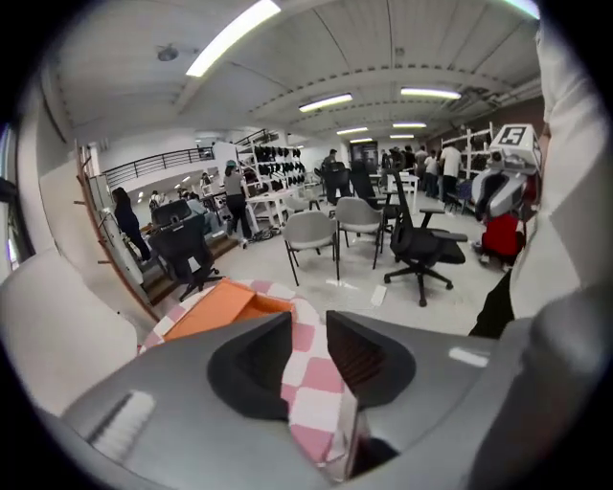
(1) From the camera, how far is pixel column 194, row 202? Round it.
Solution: About 2.28 meters
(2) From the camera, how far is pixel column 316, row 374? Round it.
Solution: About 0.22 meters
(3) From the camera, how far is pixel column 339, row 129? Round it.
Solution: About 4.40 meters
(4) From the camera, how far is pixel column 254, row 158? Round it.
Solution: About 2.72 meters
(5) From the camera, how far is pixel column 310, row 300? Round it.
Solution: About 1.25 meters
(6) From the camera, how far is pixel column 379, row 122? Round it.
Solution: About 3.81 meters
